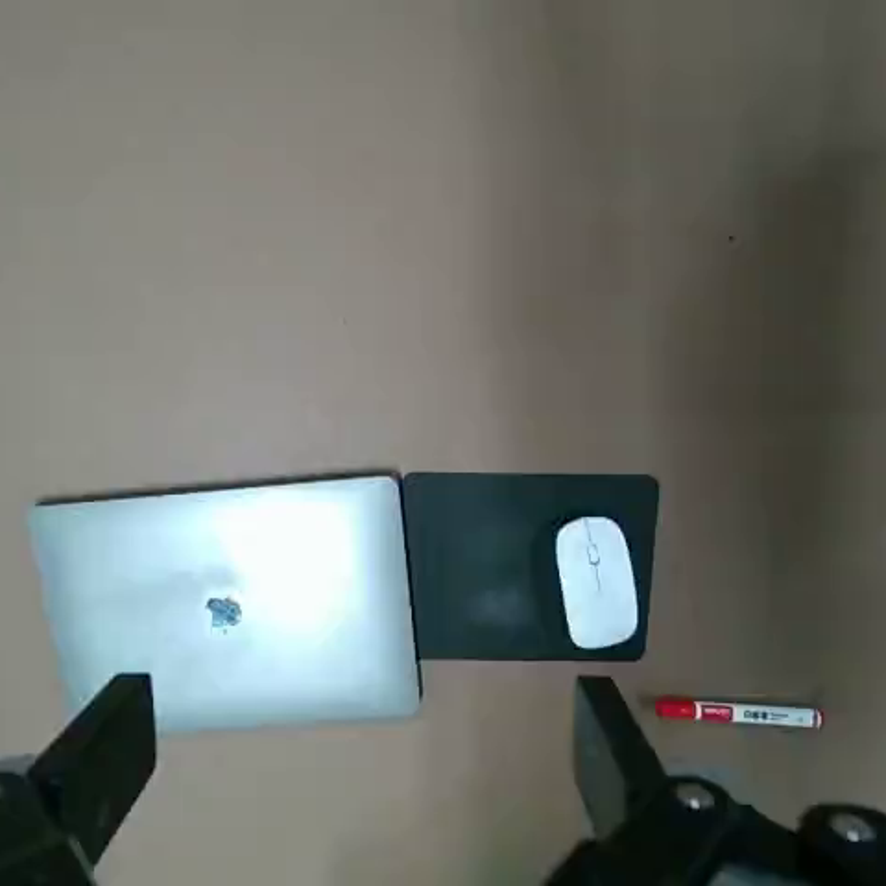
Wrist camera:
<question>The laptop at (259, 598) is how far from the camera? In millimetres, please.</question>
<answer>596 millimetres</answer>
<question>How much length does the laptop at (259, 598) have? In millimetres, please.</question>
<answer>306 millimetres</answer>
